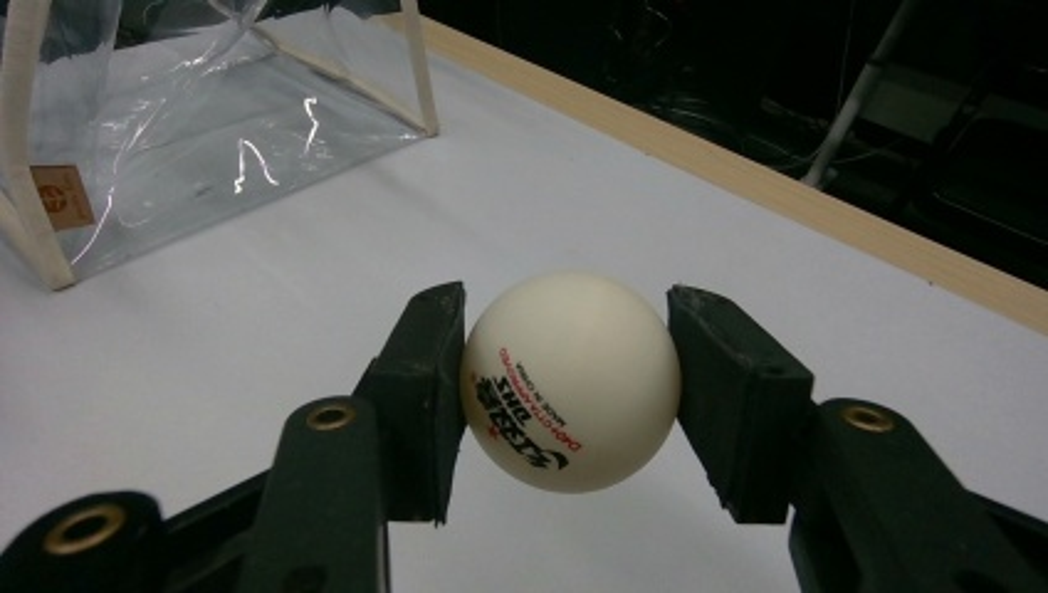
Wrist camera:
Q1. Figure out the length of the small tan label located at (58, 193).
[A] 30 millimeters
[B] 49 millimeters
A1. A

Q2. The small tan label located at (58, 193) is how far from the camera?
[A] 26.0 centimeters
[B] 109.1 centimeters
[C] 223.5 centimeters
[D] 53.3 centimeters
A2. A

